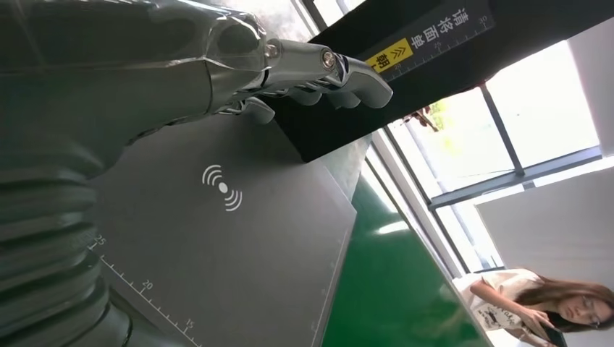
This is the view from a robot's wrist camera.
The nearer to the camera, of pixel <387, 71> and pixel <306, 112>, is pixel <387, 71>.
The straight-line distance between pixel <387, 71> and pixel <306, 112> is 9.5 cm.
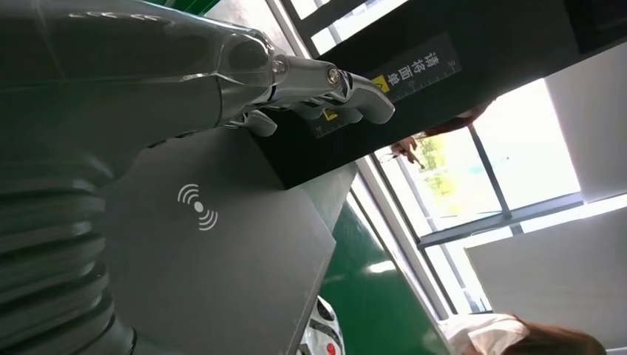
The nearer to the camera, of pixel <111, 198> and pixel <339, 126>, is pixel <111, 198>.
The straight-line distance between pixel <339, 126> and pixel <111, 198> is 21.1 cm.
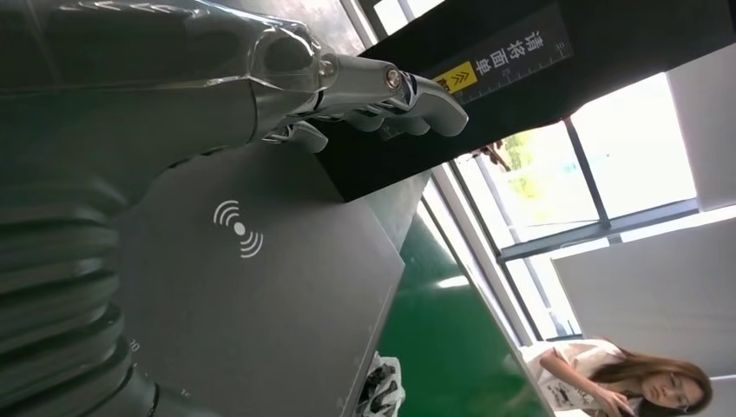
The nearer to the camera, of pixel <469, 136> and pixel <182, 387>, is pixel <182, 387>.
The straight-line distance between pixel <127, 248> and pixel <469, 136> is 24.1 cm.
